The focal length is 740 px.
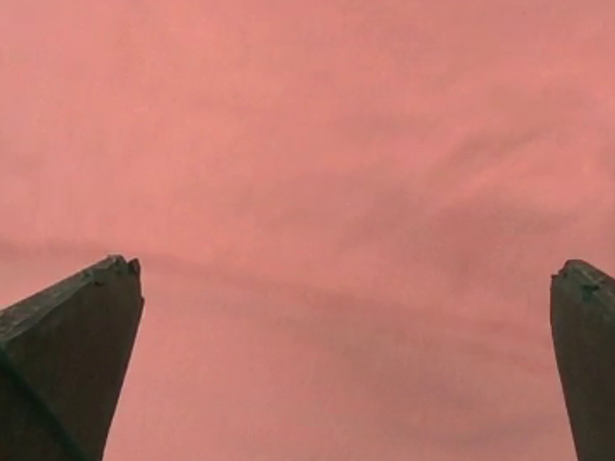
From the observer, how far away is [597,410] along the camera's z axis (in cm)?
11.7

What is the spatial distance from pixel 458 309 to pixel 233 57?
0.443 ft

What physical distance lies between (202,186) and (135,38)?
0.069 metres

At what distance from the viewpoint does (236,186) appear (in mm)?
305

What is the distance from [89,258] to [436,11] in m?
0.179

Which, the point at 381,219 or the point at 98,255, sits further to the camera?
the point at 98,255

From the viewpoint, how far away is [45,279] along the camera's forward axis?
0.336 m

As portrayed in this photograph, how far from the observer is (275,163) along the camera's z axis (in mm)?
299

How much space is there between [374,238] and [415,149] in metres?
0.038

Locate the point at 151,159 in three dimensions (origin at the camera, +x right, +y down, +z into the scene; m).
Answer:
(-0.064, -0.030, 0.316)

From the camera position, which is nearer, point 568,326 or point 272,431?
point 568,326

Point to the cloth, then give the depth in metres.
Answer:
(371, 62), 0.284 metres

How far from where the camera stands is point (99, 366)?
132 millimetres

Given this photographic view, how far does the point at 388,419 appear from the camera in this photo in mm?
294

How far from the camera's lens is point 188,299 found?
1.034 ft

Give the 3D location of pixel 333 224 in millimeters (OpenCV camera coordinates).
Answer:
(11, -3, 294)

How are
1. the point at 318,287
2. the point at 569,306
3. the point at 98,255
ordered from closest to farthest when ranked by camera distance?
1. the point at 569,306
2. the point at 318,287
3. the point at 98,255

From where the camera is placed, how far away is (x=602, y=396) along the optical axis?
11.4 centimetres
